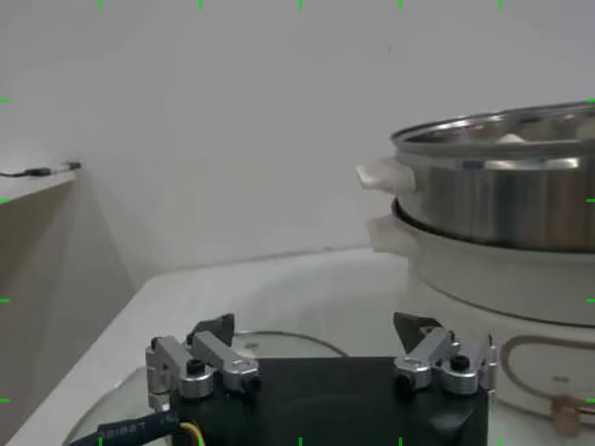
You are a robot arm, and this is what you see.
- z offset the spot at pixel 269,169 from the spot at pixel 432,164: 0.38 metres
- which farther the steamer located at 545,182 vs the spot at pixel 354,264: the spot at pixel 354,264
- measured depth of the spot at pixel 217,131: 0.67 metres
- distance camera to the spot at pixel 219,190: 0.70 metres
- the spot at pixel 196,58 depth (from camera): 0.64 metres
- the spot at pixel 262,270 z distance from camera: 0.68 metres
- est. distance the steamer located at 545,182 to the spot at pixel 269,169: 0.49 metres
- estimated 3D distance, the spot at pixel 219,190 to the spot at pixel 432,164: 0.46 metres
